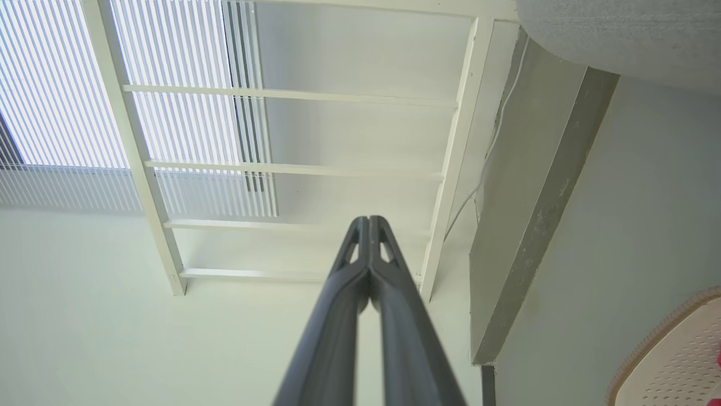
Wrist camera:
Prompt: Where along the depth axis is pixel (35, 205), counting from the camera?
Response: Approximately 111.4 cm

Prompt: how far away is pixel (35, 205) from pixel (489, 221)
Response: Approximately 171.0 cm

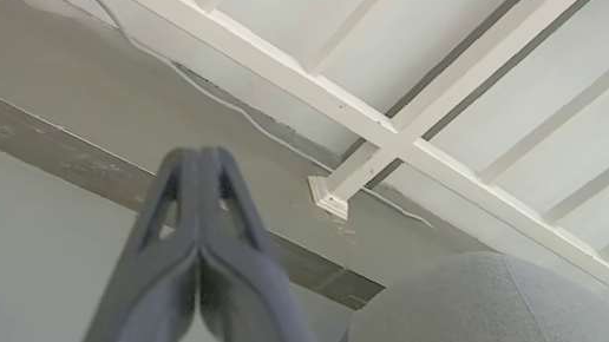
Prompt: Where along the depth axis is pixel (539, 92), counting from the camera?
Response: Approximately 113.3 cm

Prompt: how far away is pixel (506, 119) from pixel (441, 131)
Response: Approximately 11.3 cm

